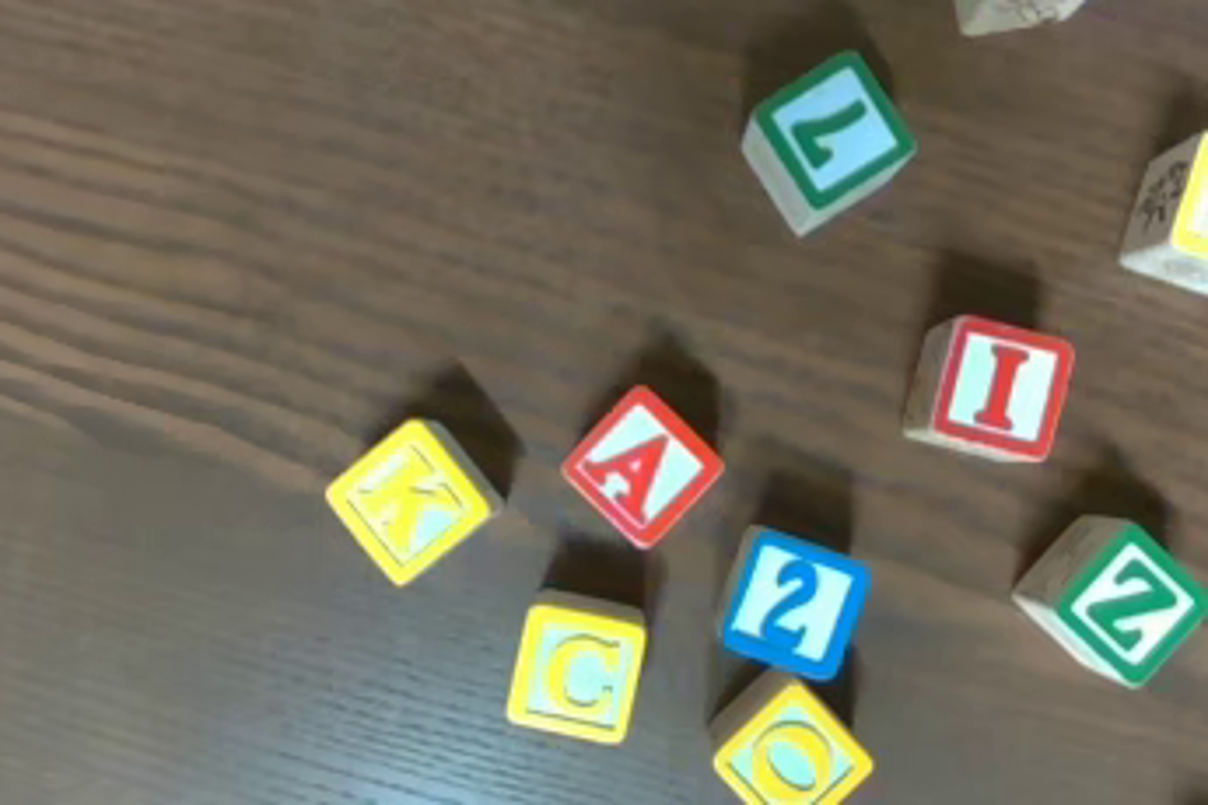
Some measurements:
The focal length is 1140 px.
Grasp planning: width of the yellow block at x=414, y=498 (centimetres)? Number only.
3.3
